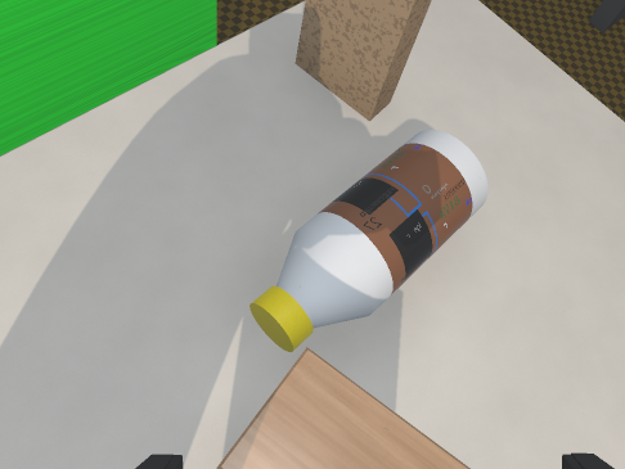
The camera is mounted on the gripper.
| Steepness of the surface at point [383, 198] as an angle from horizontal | 13° |
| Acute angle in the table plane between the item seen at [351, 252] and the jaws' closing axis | 46° |
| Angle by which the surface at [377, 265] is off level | 34° |
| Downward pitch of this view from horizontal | 62° |
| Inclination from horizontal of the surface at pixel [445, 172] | 10° |
